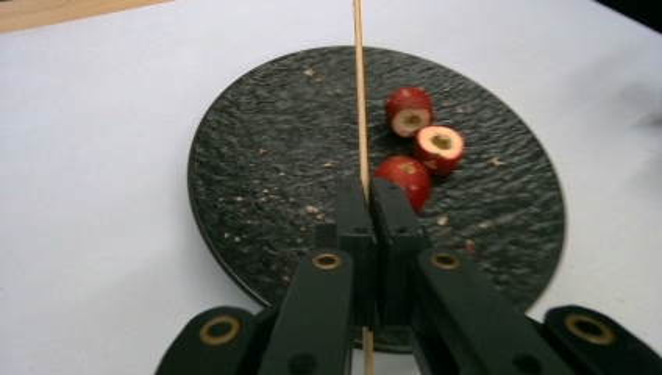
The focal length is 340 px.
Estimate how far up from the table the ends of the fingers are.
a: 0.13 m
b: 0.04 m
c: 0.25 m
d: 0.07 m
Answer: d
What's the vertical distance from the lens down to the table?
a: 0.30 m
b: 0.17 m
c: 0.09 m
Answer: b
